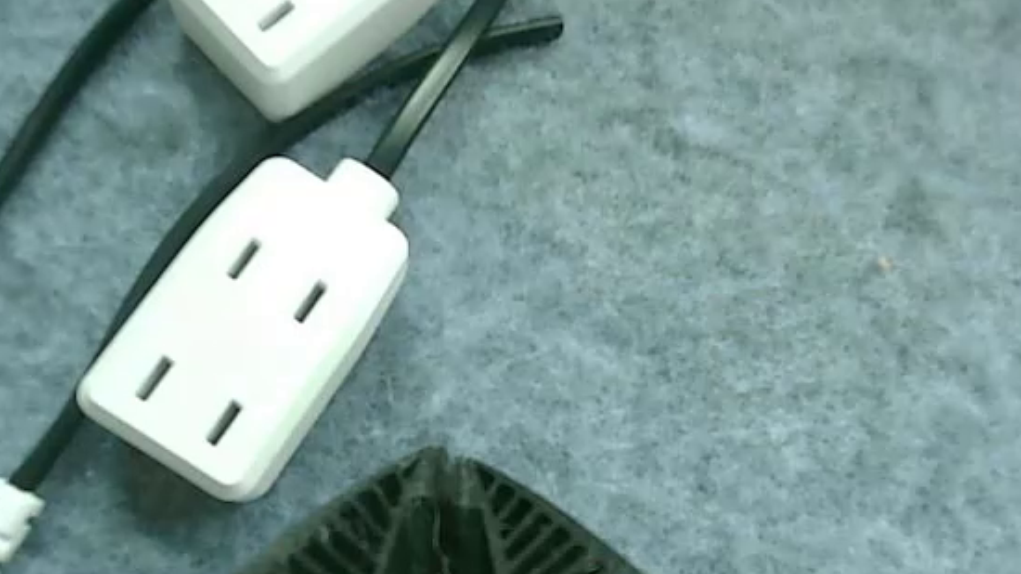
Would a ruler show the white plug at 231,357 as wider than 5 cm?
no

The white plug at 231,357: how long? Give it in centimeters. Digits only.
5.6

